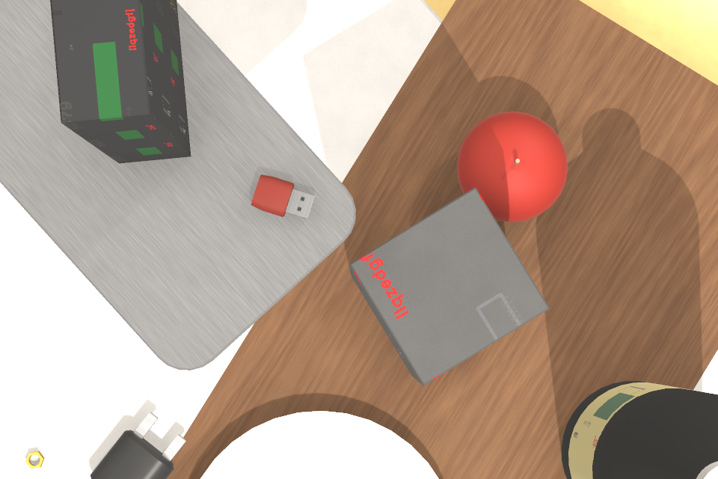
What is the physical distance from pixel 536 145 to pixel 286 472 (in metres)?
0.25

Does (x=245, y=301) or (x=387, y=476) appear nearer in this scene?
(x=245, y=301)

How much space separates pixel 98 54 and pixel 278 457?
0.44m

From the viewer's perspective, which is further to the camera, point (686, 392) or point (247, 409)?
point (247, 409)

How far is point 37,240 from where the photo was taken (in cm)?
117.1

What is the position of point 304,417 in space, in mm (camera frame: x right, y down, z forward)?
(-33, 108, 1146)

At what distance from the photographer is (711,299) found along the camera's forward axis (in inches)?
45.99

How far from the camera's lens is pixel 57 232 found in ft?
3.12

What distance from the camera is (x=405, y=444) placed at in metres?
1.15

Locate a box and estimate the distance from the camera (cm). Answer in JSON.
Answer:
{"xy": [447, 287], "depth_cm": 95.8}

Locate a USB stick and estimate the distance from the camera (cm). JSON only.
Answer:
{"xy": [281, 197], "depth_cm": 94.1}

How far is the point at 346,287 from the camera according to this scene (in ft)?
3.83

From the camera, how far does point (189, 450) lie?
1164 millimetres

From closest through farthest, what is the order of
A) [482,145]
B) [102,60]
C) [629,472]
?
[102,60]
[629,472]
[482,145]

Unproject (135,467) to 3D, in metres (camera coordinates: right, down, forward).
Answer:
(-0.134, 0.137, 1.140)

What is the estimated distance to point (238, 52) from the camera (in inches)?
46.32

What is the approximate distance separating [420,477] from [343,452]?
49 mm

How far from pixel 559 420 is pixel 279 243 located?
292 mm

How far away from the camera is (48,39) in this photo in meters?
0.95
